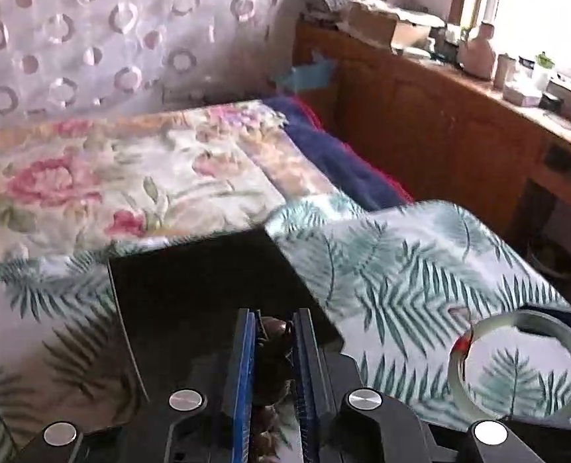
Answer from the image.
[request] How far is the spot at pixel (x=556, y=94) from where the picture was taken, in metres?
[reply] The camera sees the spot at pixel (x=556, y=94) at a depth of 1.318 m.
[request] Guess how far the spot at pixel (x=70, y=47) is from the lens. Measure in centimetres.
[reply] The spot at pixel (x=70, y=47) sits 158.6 cm from the camera.
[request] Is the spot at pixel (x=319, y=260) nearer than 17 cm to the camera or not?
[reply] Nope
